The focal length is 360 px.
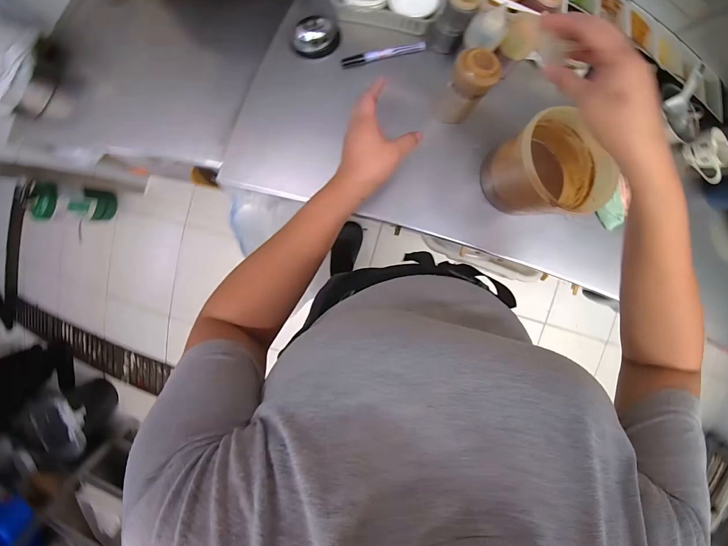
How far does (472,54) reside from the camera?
1.100ft

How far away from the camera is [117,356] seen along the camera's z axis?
1417mm

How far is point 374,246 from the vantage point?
137.9 centimetres

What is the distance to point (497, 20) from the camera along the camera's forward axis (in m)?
0.360

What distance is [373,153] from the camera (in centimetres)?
37.1

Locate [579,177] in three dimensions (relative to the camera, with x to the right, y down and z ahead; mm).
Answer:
(294, -142, 416)

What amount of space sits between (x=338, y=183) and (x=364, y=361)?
0.242 m

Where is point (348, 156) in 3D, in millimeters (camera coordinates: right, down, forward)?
(-20, -133, 389)

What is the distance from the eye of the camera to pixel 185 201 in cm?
134.9

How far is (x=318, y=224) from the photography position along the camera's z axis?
37.1 centimetres

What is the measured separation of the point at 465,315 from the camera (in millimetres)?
324

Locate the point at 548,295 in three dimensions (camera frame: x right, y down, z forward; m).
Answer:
(0.815, 0.086, 1.417)

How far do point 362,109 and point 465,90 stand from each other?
0.124 meters

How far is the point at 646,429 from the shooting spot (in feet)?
0.636
